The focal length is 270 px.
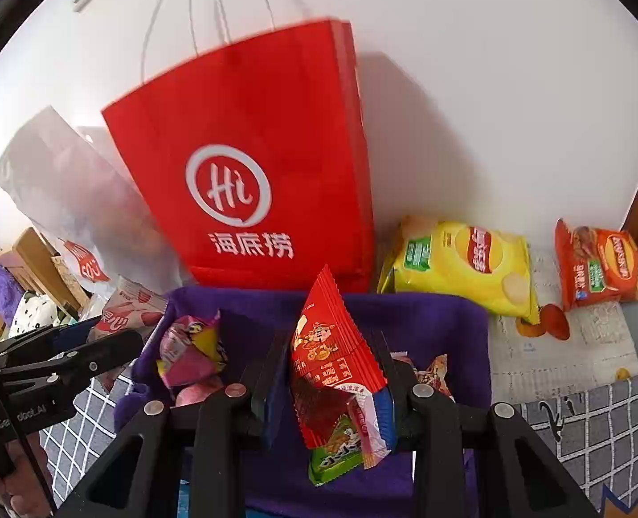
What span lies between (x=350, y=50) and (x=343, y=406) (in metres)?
0.210

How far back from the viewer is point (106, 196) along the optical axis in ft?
0.829

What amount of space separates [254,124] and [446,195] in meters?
0.239

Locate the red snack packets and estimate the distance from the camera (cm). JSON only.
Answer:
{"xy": [329, 349], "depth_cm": 9.6}

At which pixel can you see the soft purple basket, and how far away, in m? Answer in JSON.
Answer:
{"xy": [458, 318], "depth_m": 0.225}

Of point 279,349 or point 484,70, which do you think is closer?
point 279,349

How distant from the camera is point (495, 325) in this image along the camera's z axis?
0.807 feet

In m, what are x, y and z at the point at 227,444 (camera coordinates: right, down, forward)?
(-0.024, 0.047, 0.055)

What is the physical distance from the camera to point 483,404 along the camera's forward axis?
0.160 m

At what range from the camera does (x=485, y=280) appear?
248 mm

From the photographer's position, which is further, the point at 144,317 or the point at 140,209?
the point at 140,209

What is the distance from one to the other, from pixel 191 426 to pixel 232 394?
1.7 cm

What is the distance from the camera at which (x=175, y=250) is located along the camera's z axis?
0.998 feet

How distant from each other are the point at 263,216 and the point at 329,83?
0.423 ft

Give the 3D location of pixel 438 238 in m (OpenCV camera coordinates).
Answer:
(0.131, -0.024, 0.283)

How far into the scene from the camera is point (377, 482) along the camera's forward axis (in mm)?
161

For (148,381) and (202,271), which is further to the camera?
(202,271)

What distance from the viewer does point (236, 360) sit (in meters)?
0.266

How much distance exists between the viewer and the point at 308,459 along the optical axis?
0.184 metres
